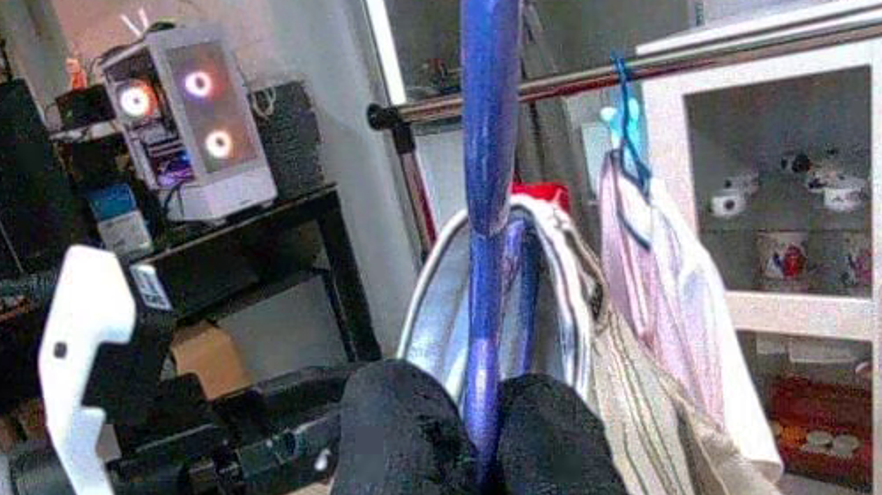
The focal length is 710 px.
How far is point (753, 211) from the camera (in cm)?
108.5
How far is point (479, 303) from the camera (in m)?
0.095
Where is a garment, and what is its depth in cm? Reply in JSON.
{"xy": [669, 292], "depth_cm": 60.3}
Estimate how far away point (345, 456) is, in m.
0.076
